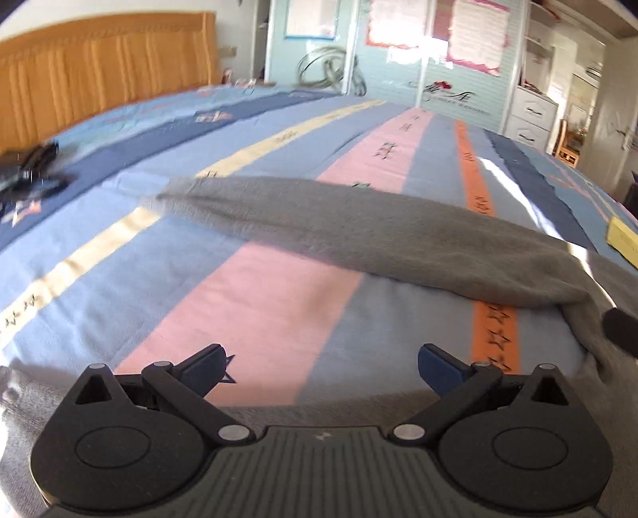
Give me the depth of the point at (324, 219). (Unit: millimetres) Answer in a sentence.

It's roughly 326 millimeters from the lens.

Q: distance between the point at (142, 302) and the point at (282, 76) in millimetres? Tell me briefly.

Straight line: 2573 millimeters.

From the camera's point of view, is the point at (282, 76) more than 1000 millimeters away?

yep

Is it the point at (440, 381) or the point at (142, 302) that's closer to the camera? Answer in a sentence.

The closer one is the point at (440, 381).

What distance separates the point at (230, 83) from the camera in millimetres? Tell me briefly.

Depth: 1551 millimeters.

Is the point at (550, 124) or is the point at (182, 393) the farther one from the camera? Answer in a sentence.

The point at (550, 124) is the more distant one.

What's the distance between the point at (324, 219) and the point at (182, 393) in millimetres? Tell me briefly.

About 272 millimeters apart.

